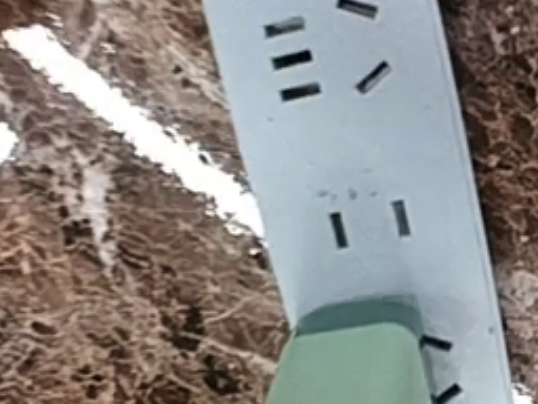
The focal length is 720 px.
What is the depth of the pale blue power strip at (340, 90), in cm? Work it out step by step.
Real span: about 4.3 cm
Edges: (232, 117), (448, 64)
Span in pixels = sqrt((448 - 232)^2 + (117 - 64)^2) = 222 px
Depth = focal length * real span / span in pixels = 720 * 4.3 / 222 = 13.9 cm
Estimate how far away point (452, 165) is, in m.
0.14
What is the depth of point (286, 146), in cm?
13.9
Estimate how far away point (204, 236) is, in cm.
17.6
